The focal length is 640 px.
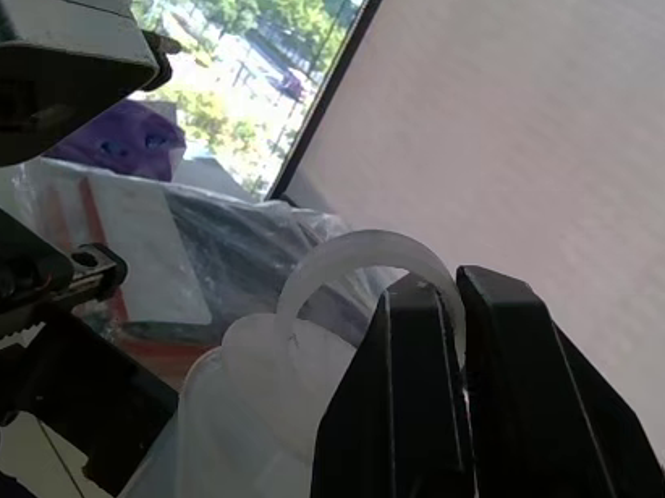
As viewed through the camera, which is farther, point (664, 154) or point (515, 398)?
point (664, 154)

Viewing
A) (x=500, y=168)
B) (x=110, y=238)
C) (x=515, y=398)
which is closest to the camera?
(x=515, y=398)

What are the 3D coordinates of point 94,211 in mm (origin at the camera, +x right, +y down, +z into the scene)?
(-156, -25, 425)

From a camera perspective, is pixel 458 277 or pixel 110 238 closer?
pixel 458 277

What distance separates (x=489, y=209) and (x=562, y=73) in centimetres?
16.7

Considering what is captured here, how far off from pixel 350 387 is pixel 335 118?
2.609 feet

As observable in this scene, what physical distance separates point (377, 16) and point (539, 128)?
258 mm

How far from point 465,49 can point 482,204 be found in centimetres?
18.2

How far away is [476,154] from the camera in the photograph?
73.3 centimetres

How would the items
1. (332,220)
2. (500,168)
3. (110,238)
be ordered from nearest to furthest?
(110,238) → (332,220) → (500,168)

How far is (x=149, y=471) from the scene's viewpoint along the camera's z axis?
116mm

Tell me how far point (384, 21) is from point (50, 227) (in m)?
0.517

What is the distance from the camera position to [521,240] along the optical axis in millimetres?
705

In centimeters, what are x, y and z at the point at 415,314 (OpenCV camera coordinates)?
(1.0, 0.8, 7.8)

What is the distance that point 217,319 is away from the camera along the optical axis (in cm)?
40.7

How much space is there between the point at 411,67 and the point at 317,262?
72.3cm

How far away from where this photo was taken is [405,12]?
0.779 metres

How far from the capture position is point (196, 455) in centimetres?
10.5

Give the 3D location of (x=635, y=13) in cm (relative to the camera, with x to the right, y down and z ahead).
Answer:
(30.3, -23.6, 61.9)

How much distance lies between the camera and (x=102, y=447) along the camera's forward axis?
14.6 cm

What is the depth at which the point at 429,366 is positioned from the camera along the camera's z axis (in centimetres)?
7.0

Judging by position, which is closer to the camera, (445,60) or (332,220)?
(332,220)

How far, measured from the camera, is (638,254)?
628 mm
